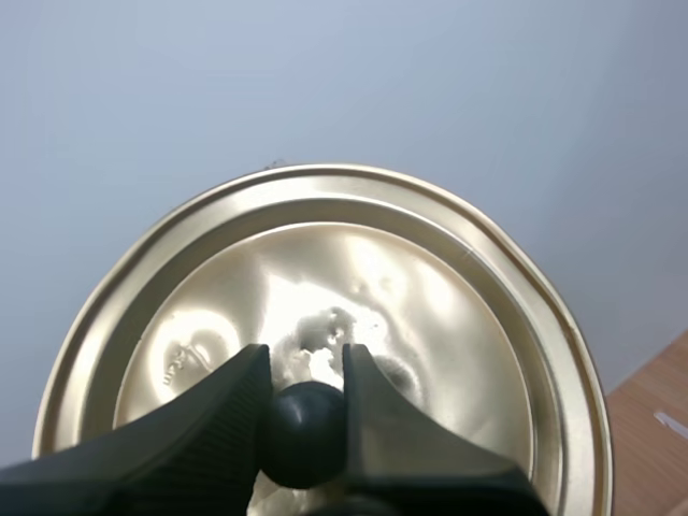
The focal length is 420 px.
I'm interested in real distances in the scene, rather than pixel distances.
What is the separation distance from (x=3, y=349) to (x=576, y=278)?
56.8 cm

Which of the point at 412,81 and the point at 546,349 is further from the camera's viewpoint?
the point at 412,81

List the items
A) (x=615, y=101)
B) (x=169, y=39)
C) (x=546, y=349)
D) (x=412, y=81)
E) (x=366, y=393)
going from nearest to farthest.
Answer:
(x=366, y=393) < (x=546, y=349) < (x=169, y=39) < (x=412, y=81) < (x=615, y=101)

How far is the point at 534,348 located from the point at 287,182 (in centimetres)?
10.2

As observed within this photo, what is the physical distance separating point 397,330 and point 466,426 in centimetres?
3.9

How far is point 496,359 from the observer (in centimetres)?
14.4

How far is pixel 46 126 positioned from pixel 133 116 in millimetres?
56

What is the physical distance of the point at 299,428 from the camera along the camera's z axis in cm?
11.1

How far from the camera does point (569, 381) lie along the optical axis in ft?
0.43

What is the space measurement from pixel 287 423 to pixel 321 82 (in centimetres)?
28.5

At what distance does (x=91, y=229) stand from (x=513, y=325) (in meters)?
0.31

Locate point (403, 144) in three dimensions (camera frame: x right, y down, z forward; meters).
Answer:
(0.046, -0.099, 0.369)

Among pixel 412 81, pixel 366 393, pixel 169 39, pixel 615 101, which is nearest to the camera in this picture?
pixel 366 393

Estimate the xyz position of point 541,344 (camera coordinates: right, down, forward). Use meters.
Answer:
(0.061, 0.028, 0.135)

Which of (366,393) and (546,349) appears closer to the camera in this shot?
(366,393)

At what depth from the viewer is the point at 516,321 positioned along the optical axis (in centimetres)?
14.0

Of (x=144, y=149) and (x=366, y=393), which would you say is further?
(x=144, y=149)

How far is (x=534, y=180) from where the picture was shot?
428 mm

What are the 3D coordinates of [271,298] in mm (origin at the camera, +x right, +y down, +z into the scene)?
(-29, 15, 152)

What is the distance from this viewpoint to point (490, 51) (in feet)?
1.21

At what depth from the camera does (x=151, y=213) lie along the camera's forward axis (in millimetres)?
327

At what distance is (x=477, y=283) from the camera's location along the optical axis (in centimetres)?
14.7

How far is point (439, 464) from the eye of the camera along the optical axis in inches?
2.41
